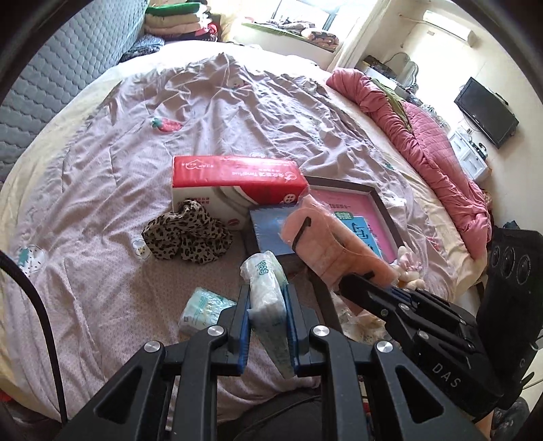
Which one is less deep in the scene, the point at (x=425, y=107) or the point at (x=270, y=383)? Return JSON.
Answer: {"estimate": "point at (x=270, y=383)"}
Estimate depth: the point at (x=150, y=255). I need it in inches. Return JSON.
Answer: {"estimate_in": 9.1}
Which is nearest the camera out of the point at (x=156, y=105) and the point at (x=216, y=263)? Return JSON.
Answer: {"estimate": "point at (x=216, y=263)"}
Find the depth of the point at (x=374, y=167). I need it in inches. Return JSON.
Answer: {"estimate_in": 21.6}
